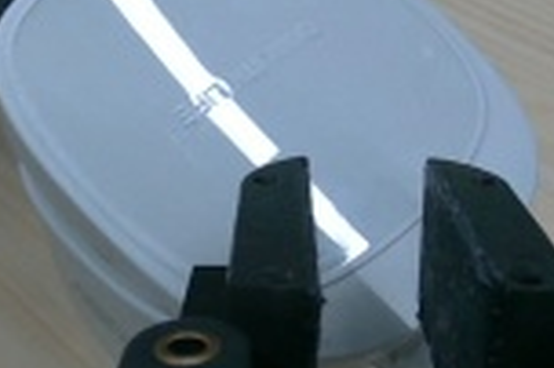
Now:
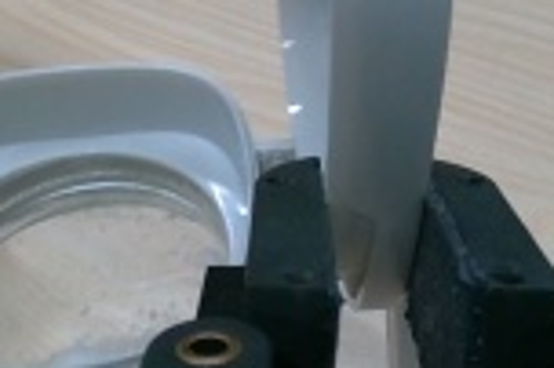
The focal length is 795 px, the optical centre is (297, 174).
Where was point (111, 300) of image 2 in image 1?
hidden
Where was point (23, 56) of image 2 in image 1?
out of view
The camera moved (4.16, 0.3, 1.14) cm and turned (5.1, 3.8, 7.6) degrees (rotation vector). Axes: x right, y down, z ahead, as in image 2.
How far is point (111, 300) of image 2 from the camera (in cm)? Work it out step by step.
Match in image 1: hidden, so can't triangulate
Estimated depth ≈ 25.0 cm
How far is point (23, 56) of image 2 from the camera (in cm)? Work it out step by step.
Match in image 1: out of view, so can't triangulate
Estimated depth ≈ 34.4 cm
